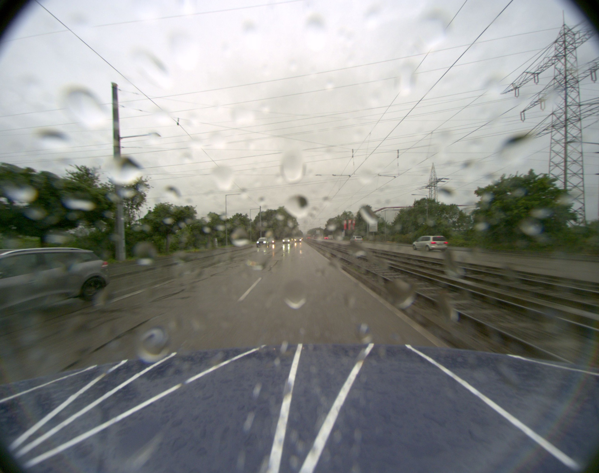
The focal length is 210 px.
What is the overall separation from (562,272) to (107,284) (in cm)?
1764

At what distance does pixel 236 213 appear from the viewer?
6473cm

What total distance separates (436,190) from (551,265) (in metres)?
64.1

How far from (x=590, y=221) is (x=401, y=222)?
120 ft

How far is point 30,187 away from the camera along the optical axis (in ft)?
27.8

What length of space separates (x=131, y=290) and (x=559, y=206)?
29.8 meters

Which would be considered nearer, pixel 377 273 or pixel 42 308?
pixel 42 308

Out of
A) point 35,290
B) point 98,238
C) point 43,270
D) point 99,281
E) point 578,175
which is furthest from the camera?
point 578,175

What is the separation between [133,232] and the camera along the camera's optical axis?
53.8 ft

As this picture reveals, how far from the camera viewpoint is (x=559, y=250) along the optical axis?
17.5 metres

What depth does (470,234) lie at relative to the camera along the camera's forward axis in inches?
1701

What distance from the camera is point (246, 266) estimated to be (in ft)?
41.1

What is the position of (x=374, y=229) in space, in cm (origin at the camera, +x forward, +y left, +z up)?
(6220, -2182, 286)

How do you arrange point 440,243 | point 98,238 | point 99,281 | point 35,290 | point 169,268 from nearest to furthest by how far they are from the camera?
point 35,290 < point 99,281 < point 169,268 < point 98,238 < point 440,243

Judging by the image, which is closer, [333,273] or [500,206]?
[333,273]

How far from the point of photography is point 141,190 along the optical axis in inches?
703

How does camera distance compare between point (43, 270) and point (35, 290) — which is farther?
point (43, 270)

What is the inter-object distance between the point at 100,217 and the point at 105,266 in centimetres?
901

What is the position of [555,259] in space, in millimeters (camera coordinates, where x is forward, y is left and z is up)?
(15120, -18332, -1458)

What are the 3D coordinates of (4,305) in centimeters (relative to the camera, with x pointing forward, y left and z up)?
(394, 555, -124)

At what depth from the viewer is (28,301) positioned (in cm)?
428

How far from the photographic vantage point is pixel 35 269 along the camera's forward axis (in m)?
5.46

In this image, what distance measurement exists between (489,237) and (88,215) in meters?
35.8
